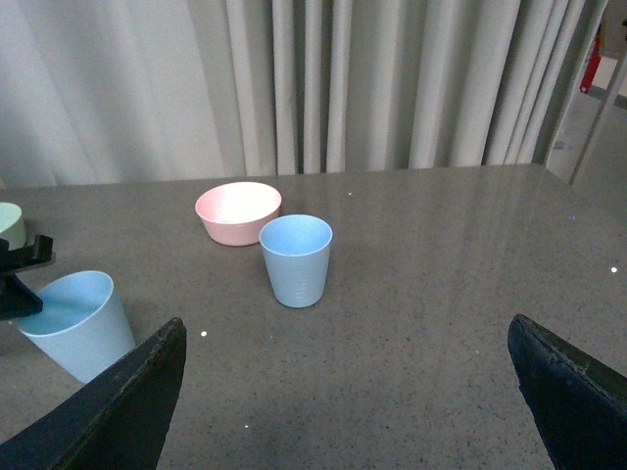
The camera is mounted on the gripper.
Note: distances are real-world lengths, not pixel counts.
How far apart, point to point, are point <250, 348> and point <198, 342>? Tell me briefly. Estimated: 2.1 inches.
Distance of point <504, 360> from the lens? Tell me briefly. Around 14.5 inches.
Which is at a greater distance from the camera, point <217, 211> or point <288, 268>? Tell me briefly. Point <217, 211> is the more distant one.
